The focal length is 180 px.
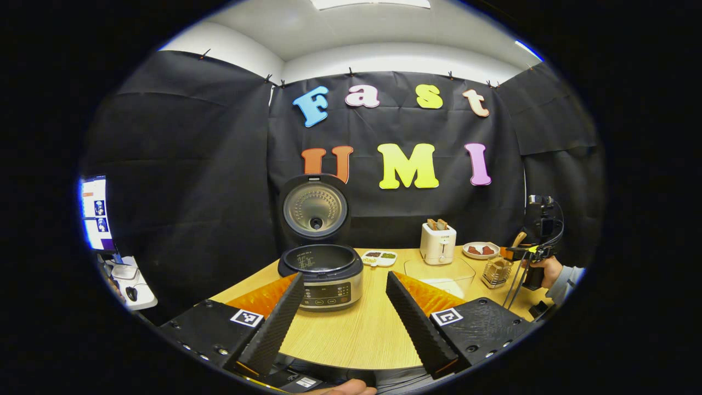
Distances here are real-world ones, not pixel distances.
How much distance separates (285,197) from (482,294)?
69.5 centimetres

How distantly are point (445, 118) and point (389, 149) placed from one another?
0.441 metres

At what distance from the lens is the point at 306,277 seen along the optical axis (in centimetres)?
32.7

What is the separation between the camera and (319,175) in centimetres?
49.7

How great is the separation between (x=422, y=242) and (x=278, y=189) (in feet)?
2.810

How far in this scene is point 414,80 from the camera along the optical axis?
0.861 m

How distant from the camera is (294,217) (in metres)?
0.535

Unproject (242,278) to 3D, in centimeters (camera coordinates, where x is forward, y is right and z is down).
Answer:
(74.8, -60.3, 49.9)

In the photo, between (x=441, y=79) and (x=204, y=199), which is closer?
(x=204, y=199)

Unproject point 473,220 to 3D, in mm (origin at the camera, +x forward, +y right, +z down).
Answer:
(807, 694, 129)

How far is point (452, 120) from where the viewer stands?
32.66 inches

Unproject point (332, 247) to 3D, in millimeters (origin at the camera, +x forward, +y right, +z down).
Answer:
(516, -57, 165)

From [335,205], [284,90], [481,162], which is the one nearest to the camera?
[335,205]

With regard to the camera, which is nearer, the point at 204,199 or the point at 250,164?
the point at 204,199

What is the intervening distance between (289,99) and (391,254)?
126.6 centimetres

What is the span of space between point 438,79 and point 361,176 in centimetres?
99.7

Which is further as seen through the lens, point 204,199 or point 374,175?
point 374,175

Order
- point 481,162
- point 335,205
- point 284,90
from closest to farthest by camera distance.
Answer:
point 335,205
point 481,162
point 284,90

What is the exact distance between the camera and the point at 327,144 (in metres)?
0.953

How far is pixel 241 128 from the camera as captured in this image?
0.782 meters

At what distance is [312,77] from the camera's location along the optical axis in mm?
1040

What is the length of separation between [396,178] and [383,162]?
0.125 m

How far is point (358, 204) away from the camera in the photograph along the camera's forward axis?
93.1 centimetres
